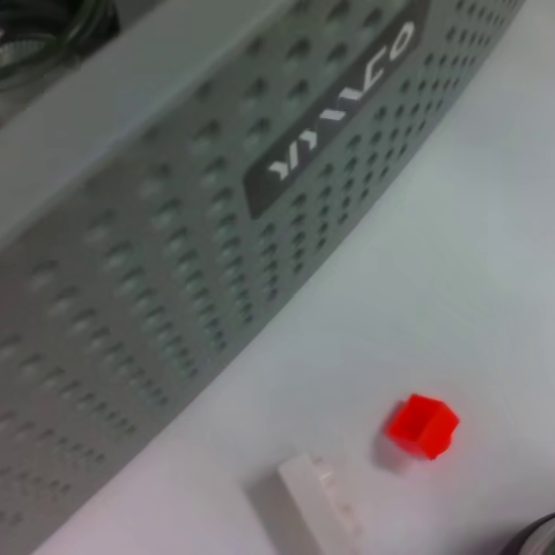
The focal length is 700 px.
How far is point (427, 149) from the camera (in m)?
0.260
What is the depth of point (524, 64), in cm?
27.7
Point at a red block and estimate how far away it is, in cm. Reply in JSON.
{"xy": [423, 427], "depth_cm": 21.0}
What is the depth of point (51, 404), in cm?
12.9
